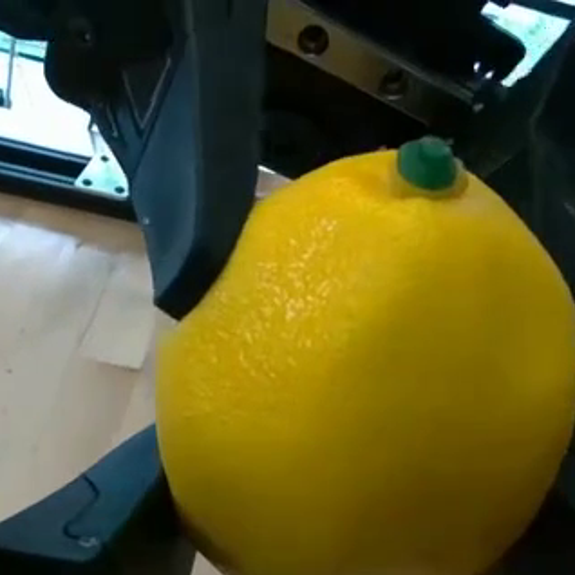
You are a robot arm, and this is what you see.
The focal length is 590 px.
Q1. how wide would u say the lemon is
[millimeters]
A1. 58

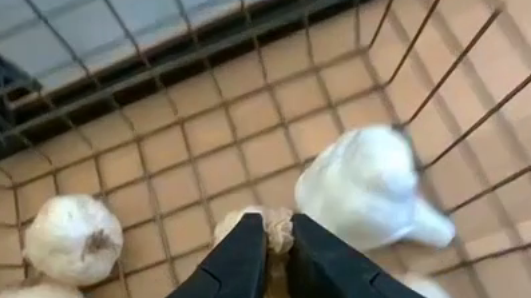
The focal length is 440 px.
Q2. how wide would u say the garlic bulb at (75, 237) is
[millimeters]
A2. 47

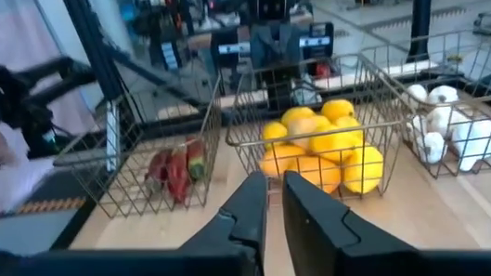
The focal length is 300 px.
Q3. how wide would u say the yellow lemon at (363, 164) is
[millimeters]
A3. 47

